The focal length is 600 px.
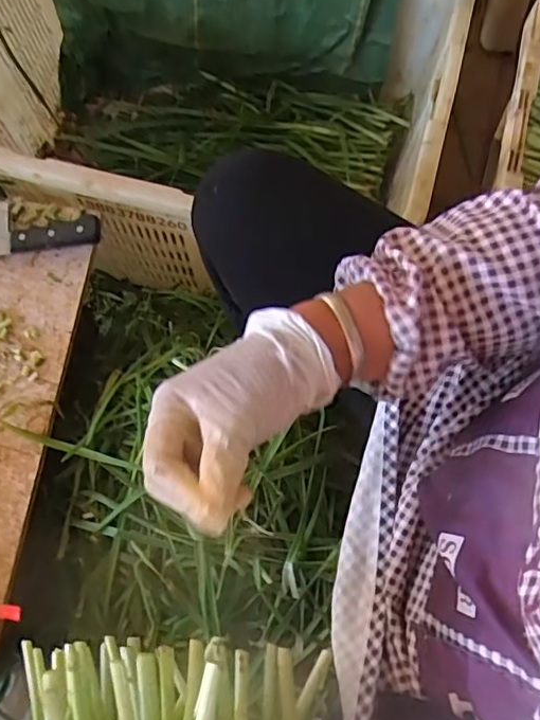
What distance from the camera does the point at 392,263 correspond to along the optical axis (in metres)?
0.394

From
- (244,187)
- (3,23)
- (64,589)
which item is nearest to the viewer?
(244,187)

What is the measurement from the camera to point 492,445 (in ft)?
1.257

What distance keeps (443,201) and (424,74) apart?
26.1 cm

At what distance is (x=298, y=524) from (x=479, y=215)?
358 mm

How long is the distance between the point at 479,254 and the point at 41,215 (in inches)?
19.43

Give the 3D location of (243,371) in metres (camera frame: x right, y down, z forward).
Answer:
(-0.015, 0.007, 0.341)

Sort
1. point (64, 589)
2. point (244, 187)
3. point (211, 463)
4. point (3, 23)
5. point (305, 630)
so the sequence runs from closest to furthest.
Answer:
point (211, 463), point (244, 187), point (305, 630), point (64, 589), point (3, 23)

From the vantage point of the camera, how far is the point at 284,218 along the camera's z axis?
53.0cm

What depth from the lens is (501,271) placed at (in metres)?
0.369

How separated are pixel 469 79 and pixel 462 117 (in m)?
0.079

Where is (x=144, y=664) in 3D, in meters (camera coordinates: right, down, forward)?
(-0.067, 0.163, 0.309)

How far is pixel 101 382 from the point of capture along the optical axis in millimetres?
696

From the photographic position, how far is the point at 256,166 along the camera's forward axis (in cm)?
51.2

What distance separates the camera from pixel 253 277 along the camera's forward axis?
0.557 metres

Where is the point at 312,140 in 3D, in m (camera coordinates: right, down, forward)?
(0.064, -0.325, 0.911)

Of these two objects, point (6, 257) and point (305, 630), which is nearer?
point (305, 630)

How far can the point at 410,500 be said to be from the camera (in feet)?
1.481

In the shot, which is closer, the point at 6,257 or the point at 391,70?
the point at 6,257

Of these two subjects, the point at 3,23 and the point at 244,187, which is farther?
the point at 3,23

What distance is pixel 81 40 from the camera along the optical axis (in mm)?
939

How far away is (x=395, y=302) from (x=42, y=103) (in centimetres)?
83.2

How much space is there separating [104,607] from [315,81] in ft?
2.647
